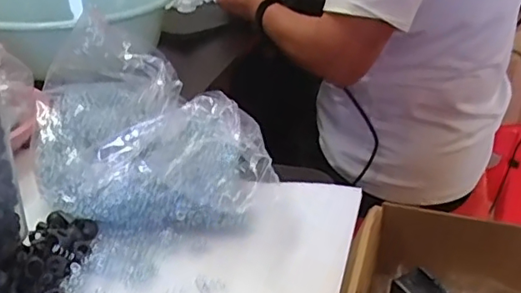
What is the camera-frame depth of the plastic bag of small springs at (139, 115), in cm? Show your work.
Edge pixels: (42, 91), (246, 223)
Actual size across the view ~ 20.7 cm
Size in the image = sqrt((246 - 42)**2 + (223 - 91)**2) = 243 px
Focal length ~ 560 px
Distance from the camera = focal length * actual size / size in the image = 560 * 20.7 / 243 = 47.7 cm
